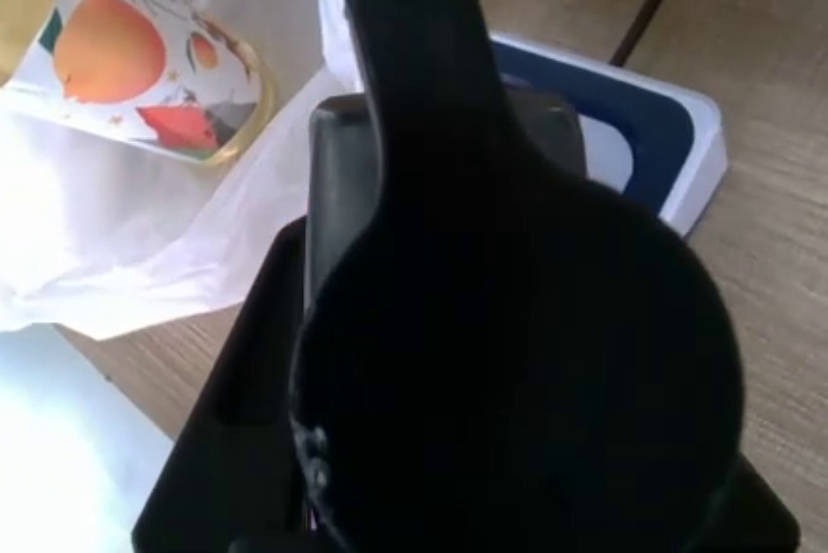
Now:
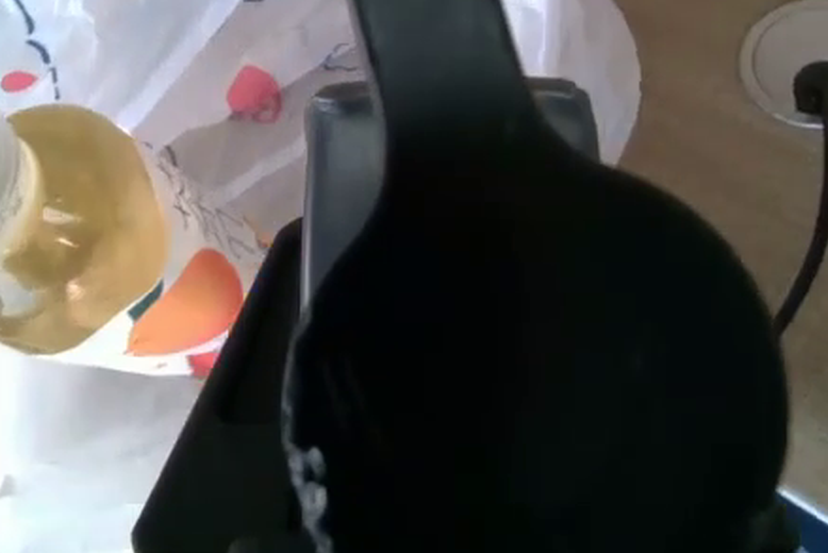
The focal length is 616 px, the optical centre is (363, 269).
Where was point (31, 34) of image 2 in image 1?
out of view
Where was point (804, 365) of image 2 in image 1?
[738, 7]
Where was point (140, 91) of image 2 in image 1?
out of view
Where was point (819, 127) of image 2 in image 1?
out of view
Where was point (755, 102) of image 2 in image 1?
out of view
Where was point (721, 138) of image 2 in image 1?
out of view
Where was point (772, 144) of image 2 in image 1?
out of view
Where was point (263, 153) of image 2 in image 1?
out of view
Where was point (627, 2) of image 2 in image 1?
out of view
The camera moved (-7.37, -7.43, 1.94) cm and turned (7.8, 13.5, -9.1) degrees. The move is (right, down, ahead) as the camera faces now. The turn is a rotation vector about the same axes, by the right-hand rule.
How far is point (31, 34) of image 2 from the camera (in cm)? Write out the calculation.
Same point in image 1: out of view, so can't triangulate
Estimated depth ≈ 19.6 cm
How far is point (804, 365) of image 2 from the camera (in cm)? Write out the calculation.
Same point in image 1: (738, 7)
Lens distortion: small
Without the rotation = (738, 7) rotated by (-7.8, -13.5, 9.1) degrees = (576, 165)
Shift in x = 576 − 804 = -228 px
Pixels from centre = 576 − 363 = 213 px
Depth = (focal length × move right − pixels from centre × move ahead) ÷ shift = (616 × (-7.37) − 213 × 1.94) ÷ (-228) = (-4539.92 − 413.22) ÷ (-228) = -4953.14 ÷ (-228) = 21.7 cm
